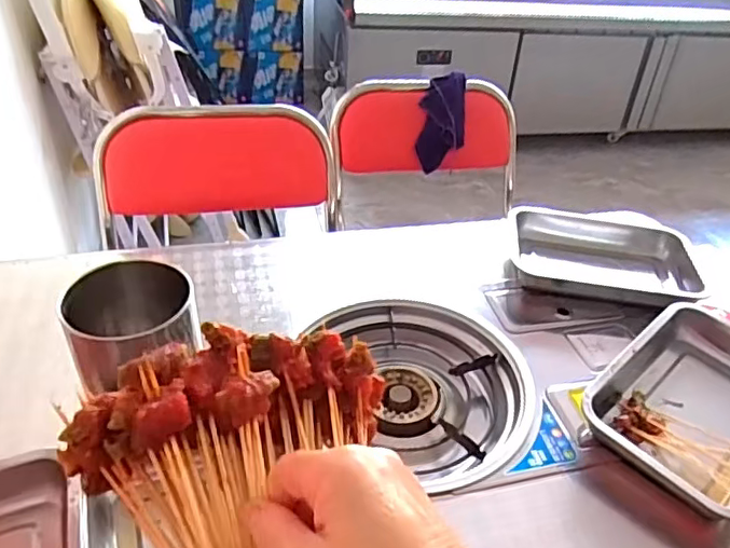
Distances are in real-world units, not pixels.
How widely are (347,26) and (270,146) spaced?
1.340 m

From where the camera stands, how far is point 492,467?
2.415ft

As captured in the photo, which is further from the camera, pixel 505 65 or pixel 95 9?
pixel 505 65

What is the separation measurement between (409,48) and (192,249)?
5.568 feet

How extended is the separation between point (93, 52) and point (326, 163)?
2.326ft

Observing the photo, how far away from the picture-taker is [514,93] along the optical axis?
2.636m

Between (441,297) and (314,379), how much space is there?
0.611 m

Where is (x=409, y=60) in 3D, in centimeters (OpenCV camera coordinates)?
(17.6, -84.0, 245.8)

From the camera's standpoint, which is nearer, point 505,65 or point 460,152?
point 460,152

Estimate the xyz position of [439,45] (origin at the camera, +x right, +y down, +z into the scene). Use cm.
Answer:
(29.4, -89.7, 244.3)

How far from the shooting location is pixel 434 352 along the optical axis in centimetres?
91.7

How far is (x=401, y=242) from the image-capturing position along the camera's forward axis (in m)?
1.089

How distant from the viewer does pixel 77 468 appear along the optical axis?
0.326 m

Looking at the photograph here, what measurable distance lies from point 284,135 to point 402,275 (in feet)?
1.219

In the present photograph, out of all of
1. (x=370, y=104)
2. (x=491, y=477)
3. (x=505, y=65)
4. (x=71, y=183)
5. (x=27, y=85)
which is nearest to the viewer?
(x=491, y=477)

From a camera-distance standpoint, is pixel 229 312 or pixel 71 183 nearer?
pixel 229 312

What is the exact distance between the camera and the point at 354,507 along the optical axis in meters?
0.255

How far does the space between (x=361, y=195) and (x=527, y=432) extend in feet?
6.268

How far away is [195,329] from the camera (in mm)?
712

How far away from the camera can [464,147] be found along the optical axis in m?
1.338

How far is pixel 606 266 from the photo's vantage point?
1.064 m

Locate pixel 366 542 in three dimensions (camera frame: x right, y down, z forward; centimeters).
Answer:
(0.1, 10.6, 24.8)

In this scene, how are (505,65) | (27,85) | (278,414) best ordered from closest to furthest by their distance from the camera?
(278,414)
(27,85)
(505,65)
